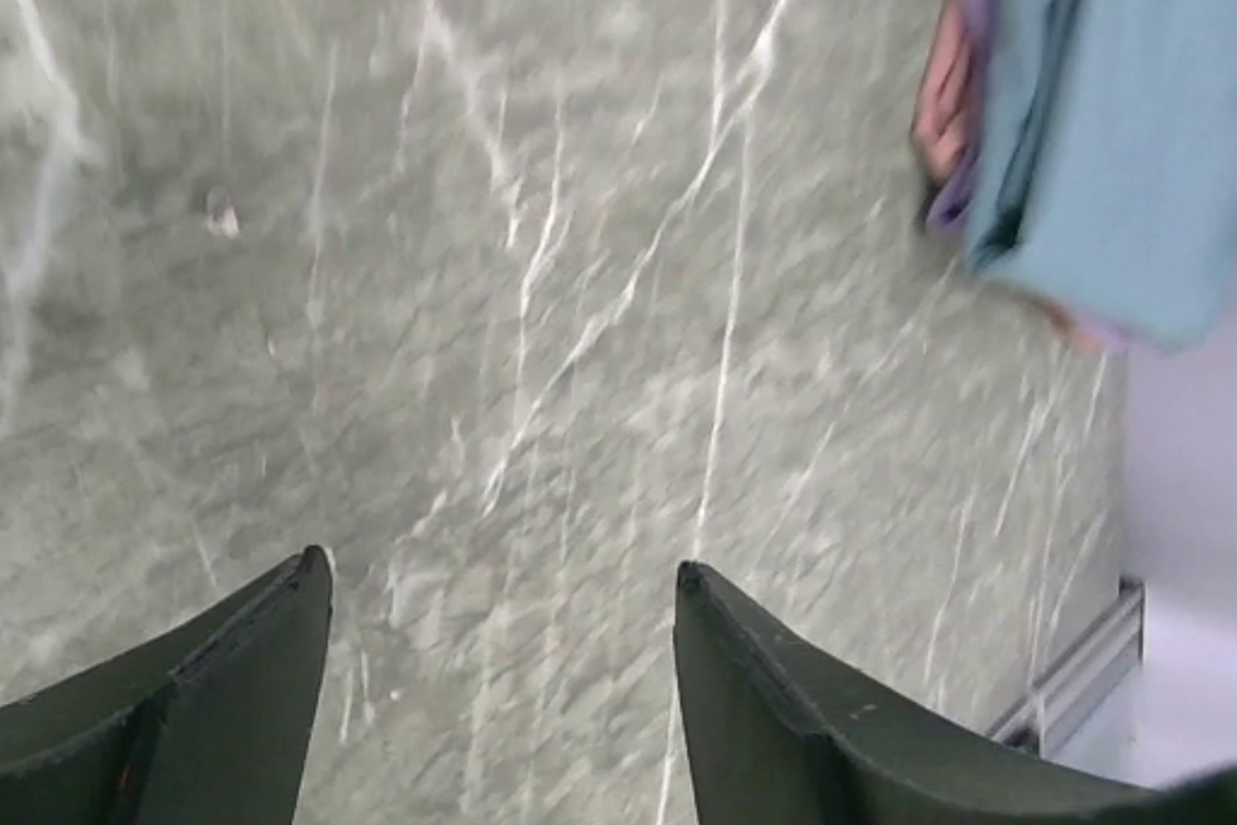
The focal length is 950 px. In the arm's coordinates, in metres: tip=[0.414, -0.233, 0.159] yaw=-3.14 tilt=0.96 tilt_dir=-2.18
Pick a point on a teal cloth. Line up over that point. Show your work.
Teal cloth: at (1148, 92)
Where the gripper would land: (191, 468)
Gap right in the image: about 0.411 m
Gap up in the image: about 0.149 m
Image right, in the arm's axes = (cos(yaw), sin(yaw)) = (cos(-3.14), sin(-3.14)) = (-1.000, -0.002)
Image up, in the arm's axes = (-sin(yaw), cos(yaw)) = (0.002, -1.000)
Move = gap right * image right + gap up * image up = 0.411 * (-1.000, -0.002) + 0.149 * (0.002, -1.000) = (-0.411, -0.150) m
New position = tip + move = (0.414, -0.233) + (-0.411, -0.150) = (0.003, -0.383) m
Length of the move = sqrt((-0.411)^2 + (-0.150)^2) = 0.438 m
Lined up to begin with (within 0.02 m)? 0.438 >= 0.02, so no
